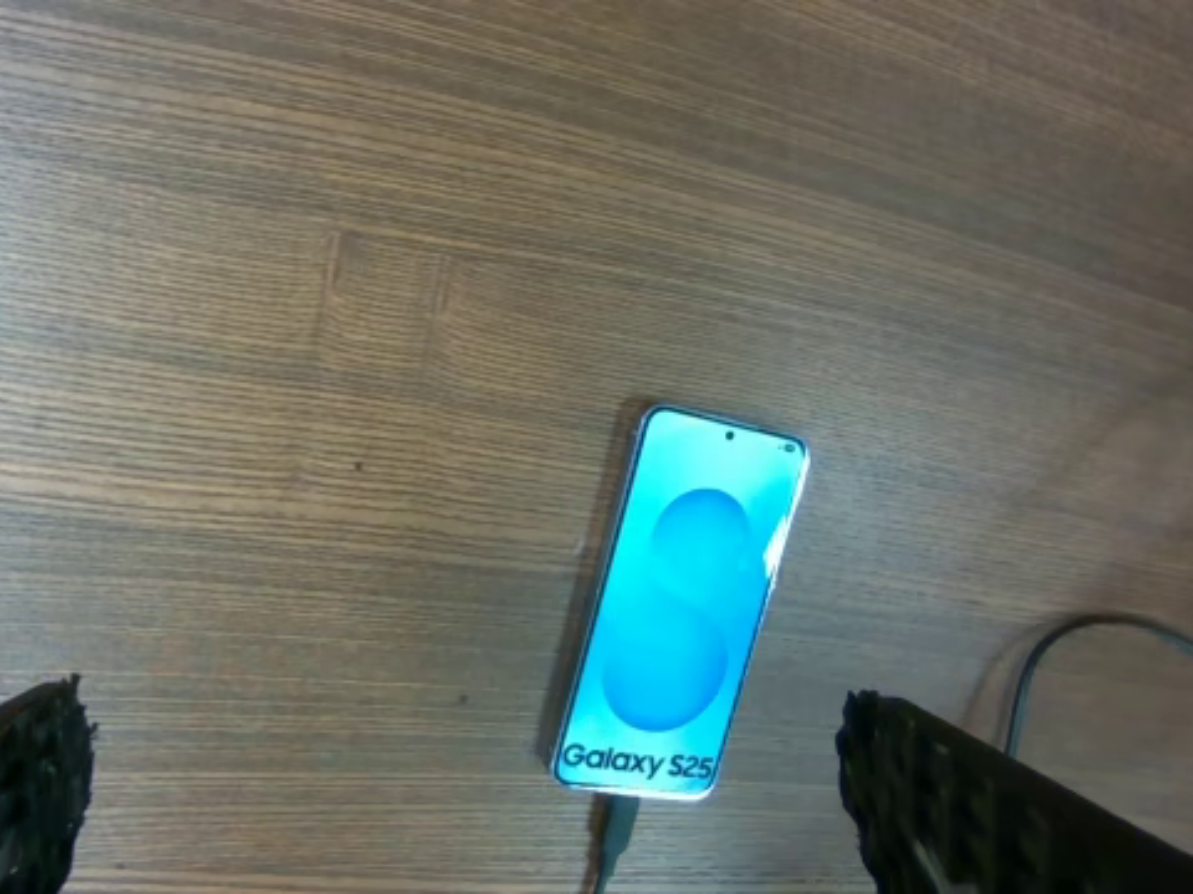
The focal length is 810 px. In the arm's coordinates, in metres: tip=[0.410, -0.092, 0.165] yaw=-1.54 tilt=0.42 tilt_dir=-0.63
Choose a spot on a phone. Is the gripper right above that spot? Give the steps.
Phone: at (714, 483)
Going straight down, the gripper lands at: (336, 483)
Gap right in the image ≈ 0.136 m
Gap up in the image ≈ -0.004 m
Image right, in the arm's axes = (cos(yaw), sin(yaw)) = (cos(-1.54), sin(-1.54)) = (0.031, -1.000)
Image up, in the arm's axes = (-sin(yaw), cos(yaw)) = (1.000, 0.031)
Move = gap right · image right + gap up · image up = 0.136 · (0.031, -1.000) + (-0.004) · (1.000, 0.031) = (0.000, -0.136) m
New position = tip + move = (0.410, -0.092) + (0.000, -0.136) = (0.410, -0.228) m
Distance to move = √(0.000² + (-0.136)²) = 0.136 m
Lined up (within 0.02 m)? 0.136 ≥ 0.02, so no
